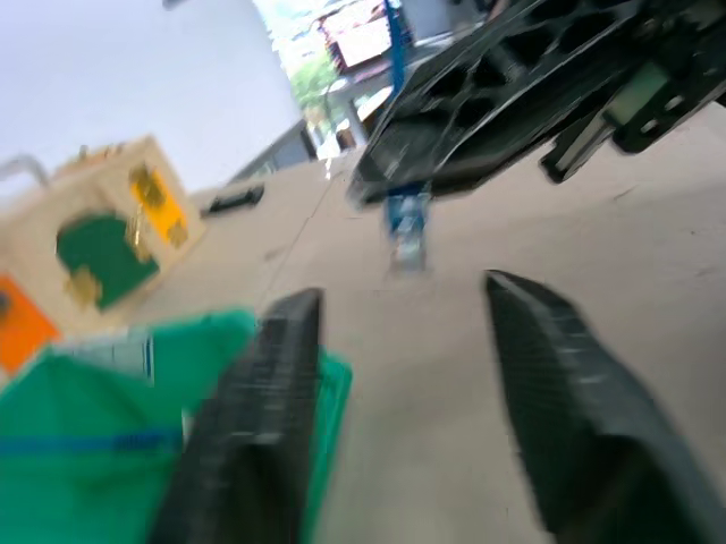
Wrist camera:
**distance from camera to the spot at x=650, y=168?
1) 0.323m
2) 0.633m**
1

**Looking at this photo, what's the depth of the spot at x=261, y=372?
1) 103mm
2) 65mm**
2

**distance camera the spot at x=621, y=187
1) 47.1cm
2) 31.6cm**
2

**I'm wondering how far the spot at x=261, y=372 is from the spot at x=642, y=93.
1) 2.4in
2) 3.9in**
2

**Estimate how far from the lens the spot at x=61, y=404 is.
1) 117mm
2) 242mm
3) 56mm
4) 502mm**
2

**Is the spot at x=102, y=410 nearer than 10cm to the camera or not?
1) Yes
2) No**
2

